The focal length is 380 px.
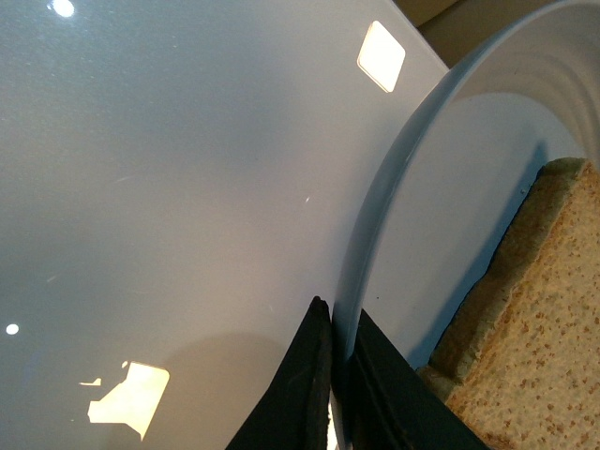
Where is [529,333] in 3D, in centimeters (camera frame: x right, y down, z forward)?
(8.0, 3.6, 12.9)

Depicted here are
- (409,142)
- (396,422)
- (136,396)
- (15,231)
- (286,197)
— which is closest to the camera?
(396,422)

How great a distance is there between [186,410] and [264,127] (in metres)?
0.299

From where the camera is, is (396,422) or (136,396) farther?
(136,396)

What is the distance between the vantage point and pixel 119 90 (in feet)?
1.059

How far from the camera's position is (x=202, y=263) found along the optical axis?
37.0cm

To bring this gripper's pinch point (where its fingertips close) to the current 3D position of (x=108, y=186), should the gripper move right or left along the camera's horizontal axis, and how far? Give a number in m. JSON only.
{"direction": "left", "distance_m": 0.173}

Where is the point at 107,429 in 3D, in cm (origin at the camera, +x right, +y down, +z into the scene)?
(-16.6, 17.2, 31.9)

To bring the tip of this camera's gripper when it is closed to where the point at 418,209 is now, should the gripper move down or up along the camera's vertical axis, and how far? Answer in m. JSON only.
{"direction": "up", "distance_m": 0.028}

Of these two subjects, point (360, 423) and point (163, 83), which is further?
point (163, 83)

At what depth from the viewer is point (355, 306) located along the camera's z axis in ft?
0.274

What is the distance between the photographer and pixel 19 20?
27.9 cm

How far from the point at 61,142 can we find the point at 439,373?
31.6 cm

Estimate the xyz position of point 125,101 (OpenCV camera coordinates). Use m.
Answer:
(-0.153, -0.113, 0.326)

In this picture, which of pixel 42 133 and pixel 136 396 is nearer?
pixel 42 133

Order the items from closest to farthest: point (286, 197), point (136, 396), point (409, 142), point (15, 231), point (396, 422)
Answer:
point (396, 422) < point (409, 142) < point (15, 231) < point (136, 396) < point (286, 197)

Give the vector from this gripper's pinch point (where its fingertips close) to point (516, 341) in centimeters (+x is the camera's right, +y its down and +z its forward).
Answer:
(6.5, 1.7, 2.5)

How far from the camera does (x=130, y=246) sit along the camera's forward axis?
1.087 ft

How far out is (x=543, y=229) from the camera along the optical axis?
0.447 feet

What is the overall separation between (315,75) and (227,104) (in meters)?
0.126

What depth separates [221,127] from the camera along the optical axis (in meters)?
0.380

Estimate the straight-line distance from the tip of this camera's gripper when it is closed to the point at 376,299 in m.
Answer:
0.021

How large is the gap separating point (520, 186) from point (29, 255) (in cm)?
33.0

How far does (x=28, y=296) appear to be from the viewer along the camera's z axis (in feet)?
0.943

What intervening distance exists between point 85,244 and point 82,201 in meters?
0.036

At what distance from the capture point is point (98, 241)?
1.036ft
